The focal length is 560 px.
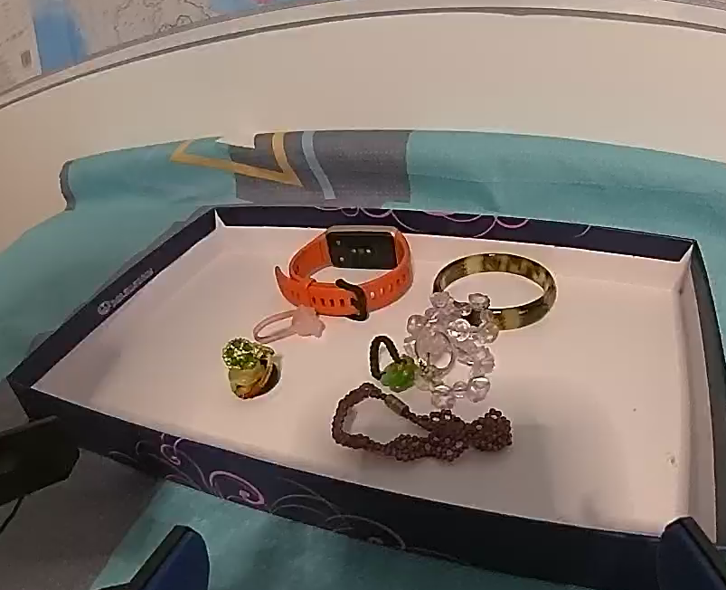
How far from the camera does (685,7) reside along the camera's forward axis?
27.9 centimetres

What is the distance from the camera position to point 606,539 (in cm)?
12.1

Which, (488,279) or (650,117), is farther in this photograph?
(650,117)

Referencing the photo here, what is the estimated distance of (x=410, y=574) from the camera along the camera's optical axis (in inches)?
6.05

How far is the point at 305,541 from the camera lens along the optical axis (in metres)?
0.170

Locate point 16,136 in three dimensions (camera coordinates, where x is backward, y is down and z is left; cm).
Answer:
(-64.4, -23.6, 48.4)

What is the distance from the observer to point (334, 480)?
5.97 inches

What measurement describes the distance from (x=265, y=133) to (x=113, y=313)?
0.237m

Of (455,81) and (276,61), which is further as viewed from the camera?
(276,61)

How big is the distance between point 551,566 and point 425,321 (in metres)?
0.121

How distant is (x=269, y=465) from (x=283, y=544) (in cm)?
3.2

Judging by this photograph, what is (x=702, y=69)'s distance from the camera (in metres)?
0.293

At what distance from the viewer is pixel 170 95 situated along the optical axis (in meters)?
0.498

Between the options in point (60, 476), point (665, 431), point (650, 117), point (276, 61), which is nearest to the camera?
point (60, 476)

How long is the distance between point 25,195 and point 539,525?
814mm

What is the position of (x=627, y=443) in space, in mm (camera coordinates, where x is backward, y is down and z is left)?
(-181, 53, -97)

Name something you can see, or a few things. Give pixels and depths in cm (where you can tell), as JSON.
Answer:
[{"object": "clear bead bracelet", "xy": [454, 350]}, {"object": "mottled bangle", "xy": [495, 290]}, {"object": "pink clip", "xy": [291, 323], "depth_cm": 27.1}, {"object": "orange watch", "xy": [346, 272]}, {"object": "green-bead hair tie", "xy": [394, 368]}, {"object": "dark red beaded bracelet", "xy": [421, 428]}]

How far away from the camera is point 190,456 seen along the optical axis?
0.179m
